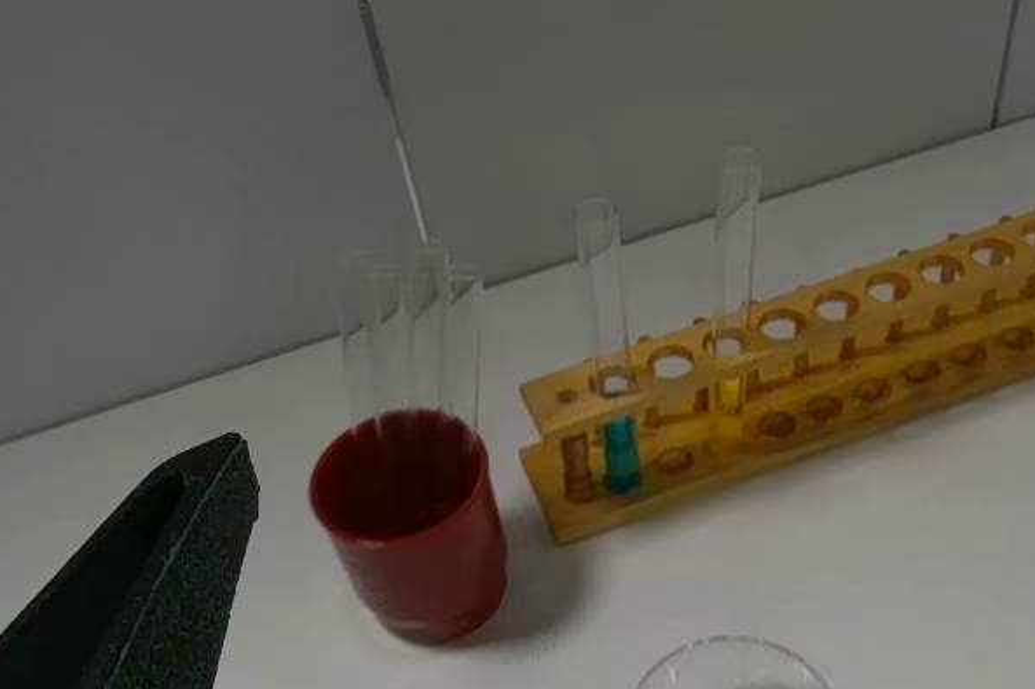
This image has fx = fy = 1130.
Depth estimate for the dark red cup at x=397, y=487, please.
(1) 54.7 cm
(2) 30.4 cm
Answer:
(1) 54.7 cm
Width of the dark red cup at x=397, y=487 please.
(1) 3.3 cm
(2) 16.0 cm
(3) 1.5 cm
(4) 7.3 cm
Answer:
(4) 7.3 cm
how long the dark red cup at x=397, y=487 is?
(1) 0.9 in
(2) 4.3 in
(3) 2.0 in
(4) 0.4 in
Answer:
(2) 4.3 in
